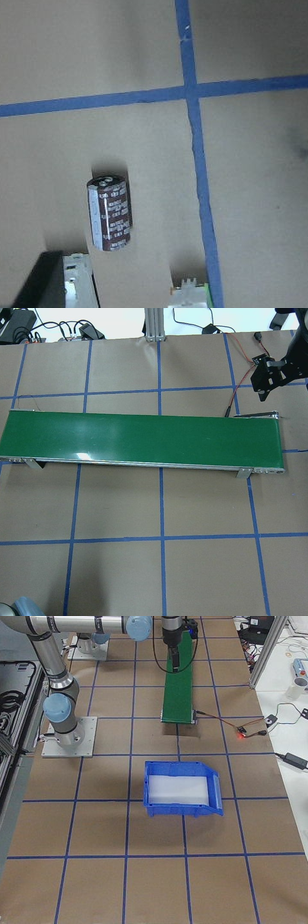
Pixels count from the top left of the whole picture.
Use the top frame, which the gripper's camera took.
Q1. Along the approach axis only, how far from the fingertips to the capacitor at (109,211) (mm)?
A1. 151 mm.

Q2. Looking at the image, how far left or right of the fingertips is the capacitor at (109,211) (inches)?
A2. Estimate: 1.9 in to the left.

